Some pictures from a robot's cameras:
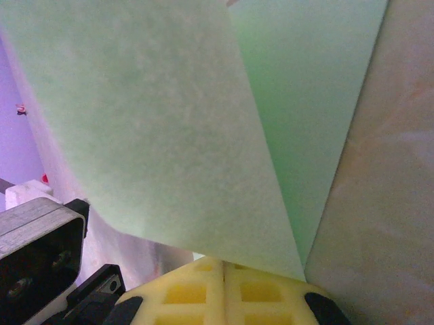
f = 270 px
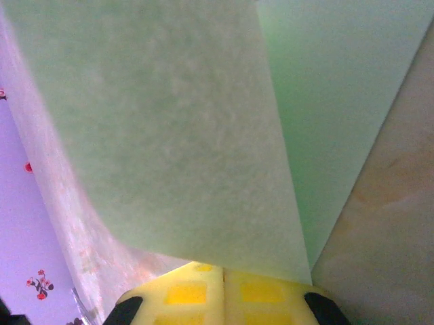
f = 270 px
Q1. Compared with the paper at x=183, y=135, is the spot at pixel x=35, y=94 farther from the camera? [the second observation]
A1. Yes

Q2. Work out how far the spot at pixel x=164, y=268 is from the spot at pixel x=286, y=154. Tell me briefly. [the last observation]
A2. Straight line: 11.0 centimeters.

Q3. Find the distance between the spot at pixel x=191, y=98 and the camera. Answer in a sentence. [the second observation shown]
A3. I'd estimate 6.2 centimeters.

